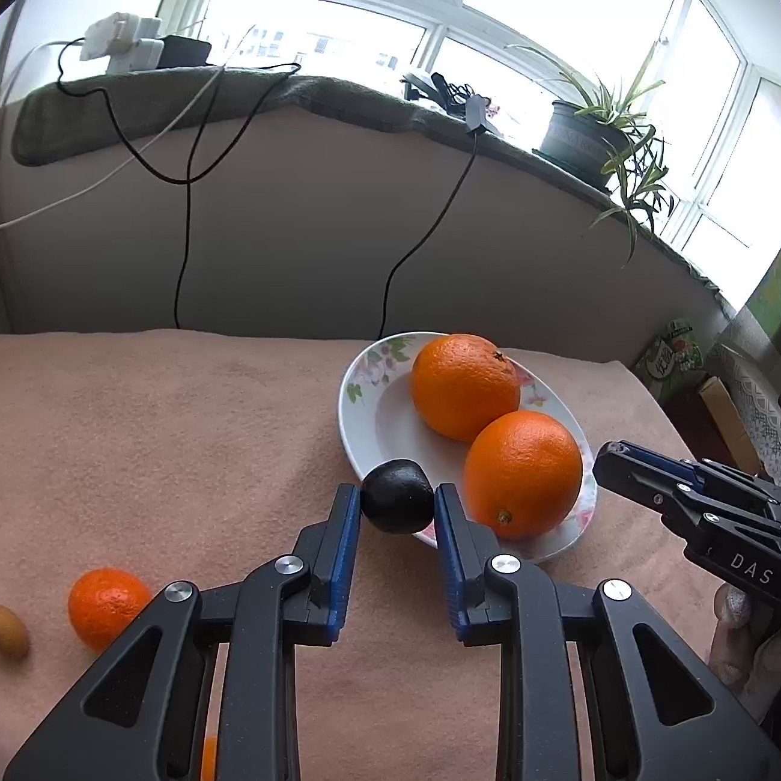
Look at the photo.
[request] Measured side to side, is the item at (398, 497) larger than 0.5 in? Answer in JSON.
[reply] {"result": true}
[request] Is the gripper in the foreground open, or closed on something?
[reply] Closed on a dark round object.
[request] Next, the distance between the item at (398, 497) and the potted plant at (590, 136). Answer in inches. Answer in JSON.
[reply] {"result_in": 22.2}
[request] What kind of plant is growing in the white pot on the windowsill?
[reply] The pot is dark, not white; the plant is leafy with long, narrow leaves.
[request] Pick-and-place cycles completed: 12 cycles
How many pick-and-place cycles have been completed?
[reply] 12 pick-and-place cycles have been completed.
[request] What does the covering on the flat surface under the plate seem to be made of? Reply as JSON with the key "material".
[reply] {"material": "fabric"}
